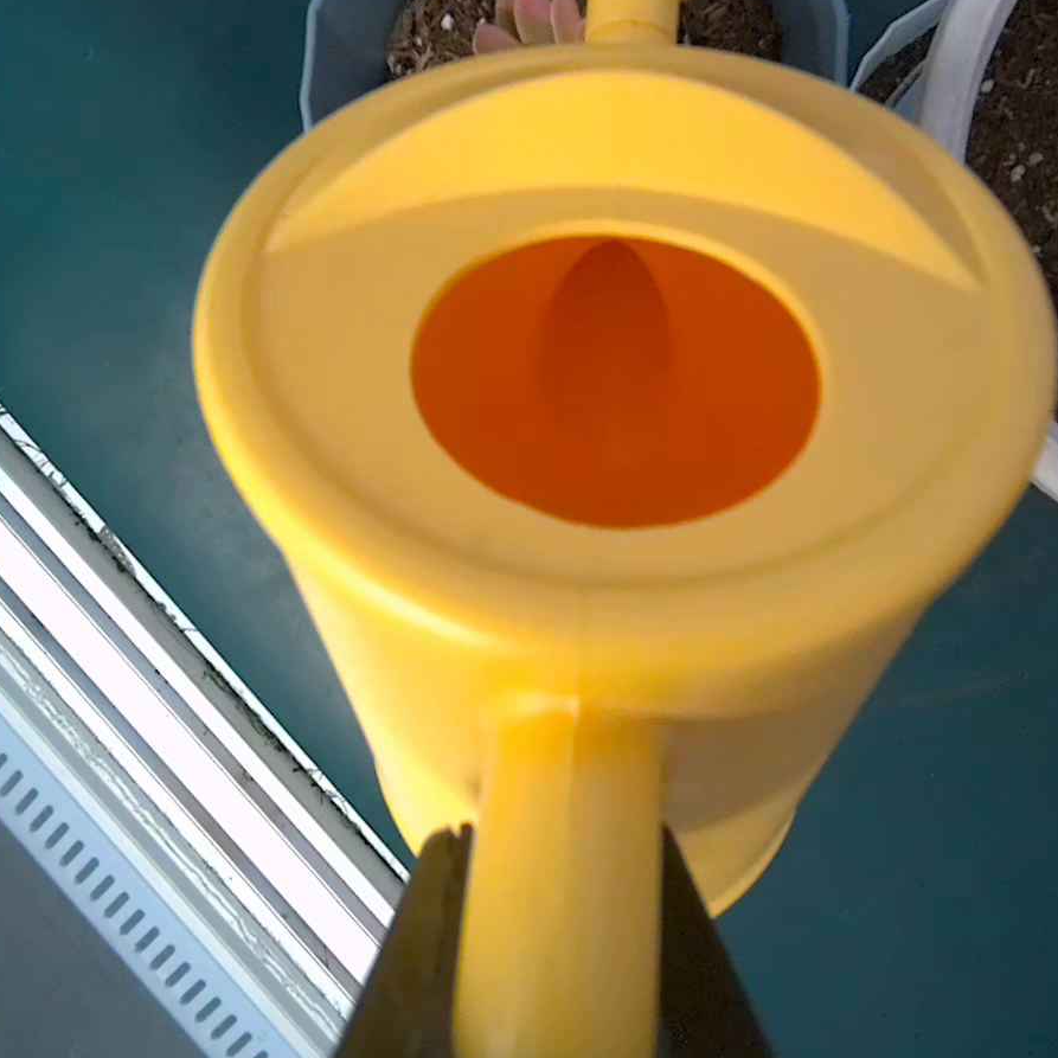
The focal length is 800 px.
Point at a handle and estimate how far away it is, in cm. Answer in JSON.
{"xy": [559, 917], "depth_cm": 5.7}
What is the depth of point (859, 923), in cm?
34.7
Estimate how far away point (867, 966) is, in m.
0.35
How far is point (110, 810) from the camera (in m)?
0.39
